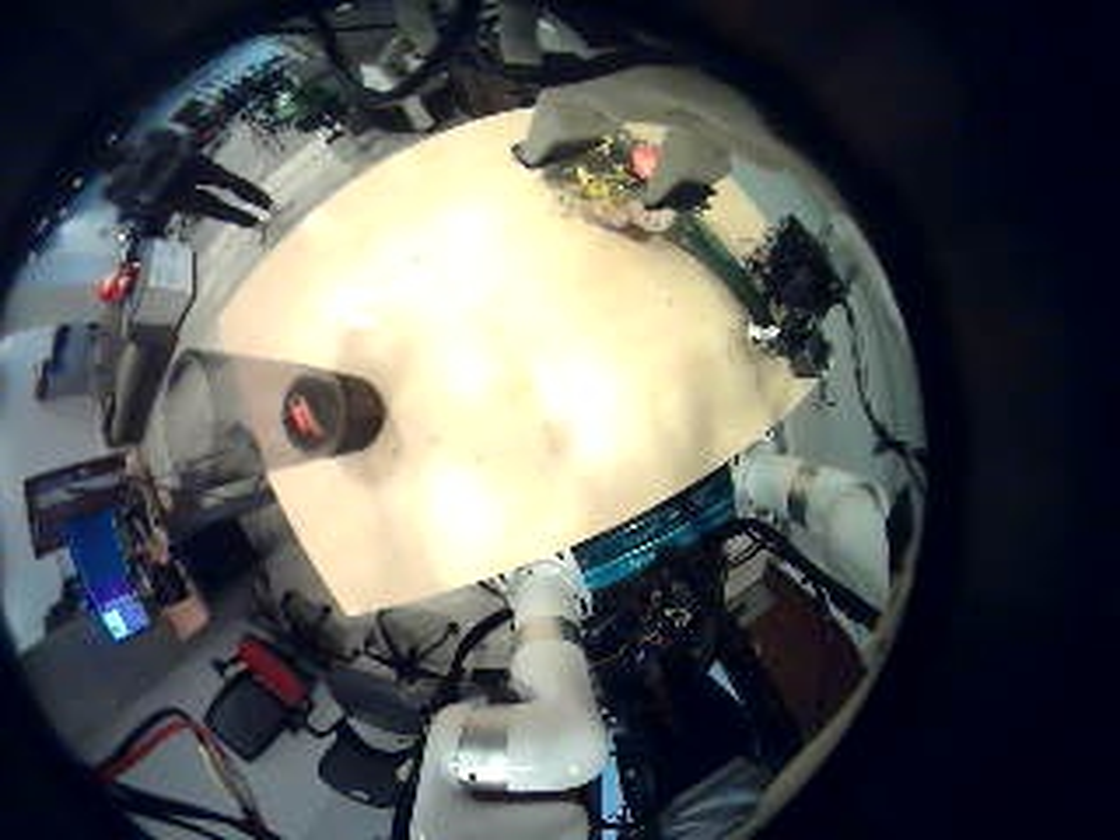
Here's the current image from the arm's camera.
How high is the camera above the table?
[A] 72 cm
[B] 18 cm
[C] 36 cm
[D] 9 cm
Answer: [C] 36 cm
